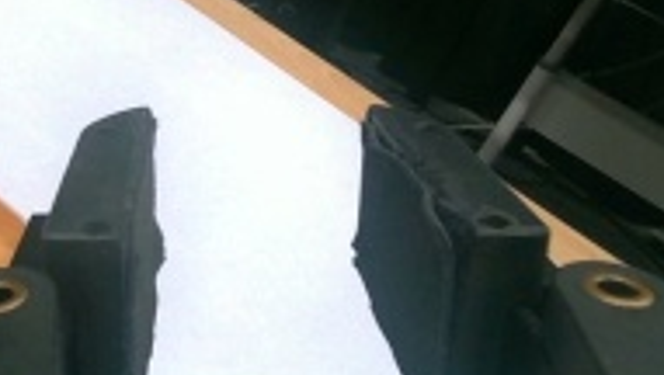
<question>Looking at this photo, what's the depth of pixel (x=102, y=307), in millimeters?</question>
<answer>71</answer>
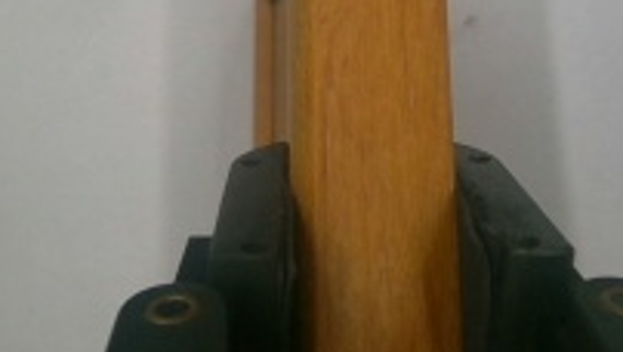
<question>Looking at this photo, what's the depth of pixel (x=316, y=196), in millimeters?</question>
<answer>83</answer>
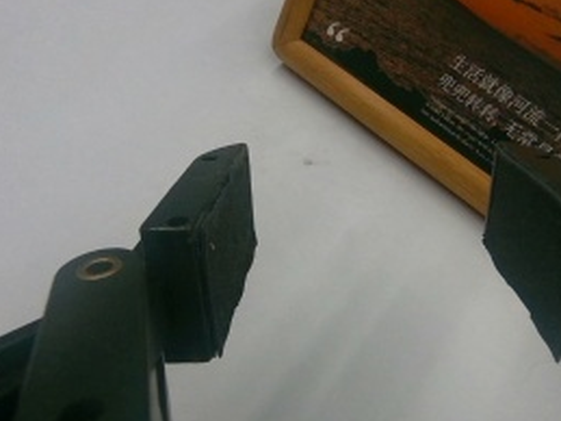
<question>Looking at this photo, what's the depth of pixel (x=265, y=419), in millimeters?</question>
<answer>154</answer>
